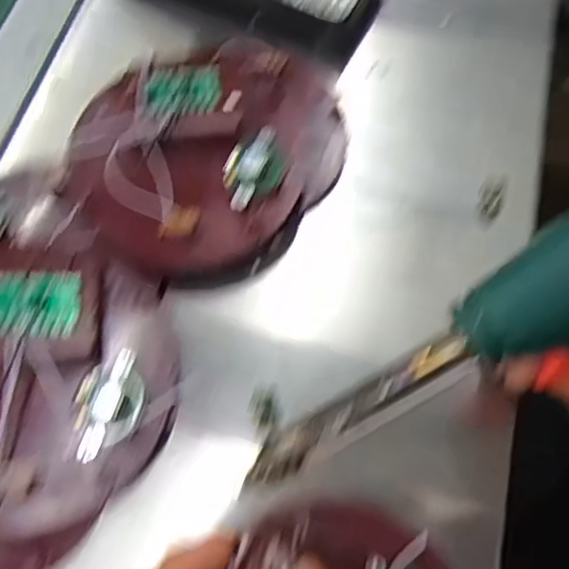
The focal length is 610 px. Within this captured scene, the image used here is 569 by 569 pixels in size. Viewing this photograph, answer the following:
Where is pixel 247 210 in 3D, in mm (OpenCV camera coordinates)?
(-18, -37, 300)

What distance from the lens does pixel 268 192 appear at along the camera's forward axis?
0.992 ft

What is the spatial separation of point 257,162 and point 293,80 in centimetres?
7.8

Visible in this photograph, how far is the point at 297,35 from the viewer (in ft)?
1.235

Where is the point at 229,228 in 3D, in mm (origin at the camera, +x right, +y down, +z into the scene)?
(-27, -27, 297)

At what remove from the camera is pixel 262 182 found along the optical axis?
0.989ft

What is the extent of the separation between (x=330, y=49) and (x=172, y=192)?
157 millimetres

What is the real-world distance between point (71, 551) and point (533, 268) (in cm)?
21.9

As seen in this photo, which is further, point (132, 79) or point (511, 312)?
point (132, 79)

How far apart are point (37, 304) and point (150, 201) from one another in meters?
0.071

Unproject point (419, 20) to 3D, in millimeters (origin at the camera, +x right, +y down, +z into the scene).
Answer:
(90, -176, 407)

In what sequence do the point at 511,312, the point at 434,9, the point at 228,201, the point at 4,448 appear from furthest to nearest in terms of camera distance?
the point at 434,9, the point at 228,201, the point at 4,448, the point at 511,312

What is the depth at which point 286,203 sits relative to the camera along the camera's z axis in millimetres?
307

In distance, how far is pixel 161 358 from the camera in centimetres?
27.4

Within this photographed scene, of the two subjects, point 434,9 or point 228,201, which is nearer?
point 228,201

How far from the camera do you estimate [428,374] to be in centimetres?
21.0

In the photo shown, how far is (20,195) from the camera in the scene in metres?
0.322

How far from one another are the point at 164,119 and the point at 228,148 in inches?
1.33

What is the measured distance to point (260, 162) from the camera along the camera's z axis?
30.1 centimetres

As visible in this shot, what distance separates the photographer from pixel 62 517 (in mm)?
249

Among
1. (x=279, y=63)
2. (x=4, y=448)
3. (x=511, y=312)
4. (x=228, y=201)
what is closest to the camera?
(x=511, y=312)

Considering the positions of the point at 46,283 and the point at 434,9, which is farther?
the point at 434,9
